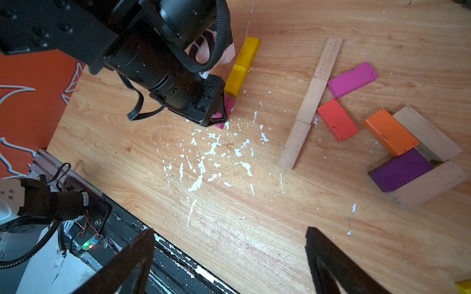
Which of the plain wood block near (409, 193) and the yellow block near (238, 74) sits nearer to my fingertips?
plain wood block
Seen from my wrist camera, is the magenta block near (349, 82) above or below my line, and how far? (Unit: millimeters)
up: 53
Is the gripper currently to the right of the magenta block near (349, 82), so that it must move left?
no
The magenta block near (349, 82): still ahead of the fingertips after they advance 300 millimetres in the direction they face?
no
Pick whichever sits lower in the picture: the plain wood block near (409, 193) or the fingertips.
the fingertips
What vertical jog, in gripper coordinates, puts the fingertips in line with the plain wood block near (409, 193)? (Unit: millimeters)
down: 59
